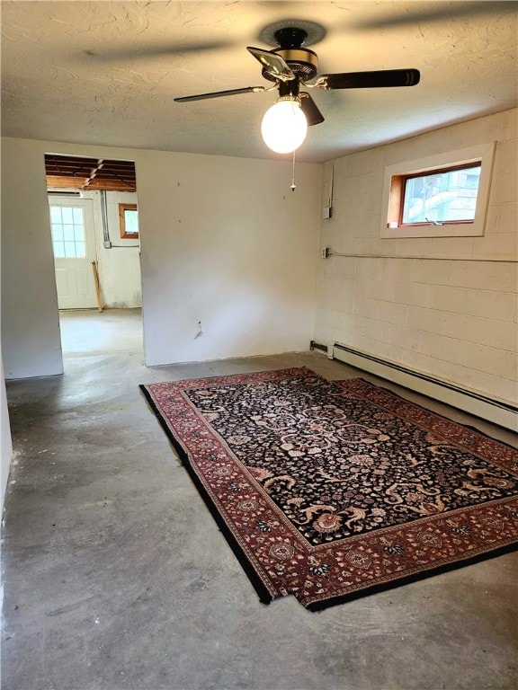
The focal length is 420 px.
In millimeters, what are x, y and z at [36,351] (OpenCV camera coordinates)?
(-2365, 72, 4469)

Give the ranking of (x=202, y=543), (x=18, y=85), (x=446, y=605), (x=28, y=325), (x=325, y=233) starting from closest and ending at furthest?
(x=446, y=605) < (x=202, y=543) < (x=18, y=85) < (x=28, y=325) < (x=325, y=233)

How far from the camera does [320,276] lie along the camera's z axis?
549 cm

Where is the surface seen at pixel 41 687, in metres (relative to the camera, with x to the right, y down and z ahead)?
(-0.69, 1.09, 1.33)

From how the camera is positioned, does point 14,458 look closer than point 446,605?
No

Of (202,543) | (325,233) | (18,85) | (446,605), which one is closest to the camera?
(446,605)

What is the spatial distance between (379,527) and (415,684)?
77cm

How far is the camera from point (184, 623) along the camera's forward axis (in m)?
1.57

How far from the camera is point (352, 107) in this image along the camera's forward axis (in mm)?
2988

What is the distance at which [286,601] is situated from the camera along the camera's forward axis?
167cm

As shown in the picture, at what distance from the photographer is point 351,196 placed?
4.80 metres

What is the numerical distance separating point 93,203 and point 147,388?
5.90 m

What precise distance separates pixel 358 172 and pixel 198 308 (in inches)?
93.2

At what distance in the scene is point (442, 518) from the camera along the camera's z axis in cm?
217

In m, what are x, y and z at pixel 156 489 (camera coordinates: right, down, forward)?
(-0.60, 0.84, 2.44)

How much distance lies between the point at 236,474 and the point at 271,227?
3432 mm

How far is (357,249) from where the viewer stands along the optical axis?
478 cm

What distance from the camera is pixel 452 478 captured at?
256 centimetres

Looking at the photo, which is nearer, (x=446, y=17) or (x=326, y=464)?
(x=446, y=17)

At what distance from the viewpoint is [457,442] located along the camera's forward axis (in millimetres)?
3021

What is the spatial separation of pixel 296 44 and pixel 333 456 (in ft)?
7.72

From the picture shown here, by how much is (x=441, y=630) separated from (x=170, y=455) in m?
1.83
